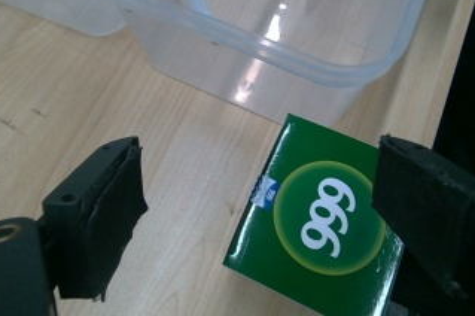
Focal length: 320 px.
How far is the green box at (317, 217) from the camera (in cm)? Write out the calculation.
Real span ≈ 7.3 cm
Endpoints: (253, 189), (401, 253)
Span in pixels = √((401 - 253)² + (253 - 189)²) = 161 px
Distance from the camera = focal length × real span / span in pixels = 320 × 7.3 / 161 = 14.5 cm
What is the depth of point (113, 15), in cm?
24.3
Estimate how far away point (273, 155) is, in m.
0.17
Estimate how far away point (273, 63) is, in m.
0.17
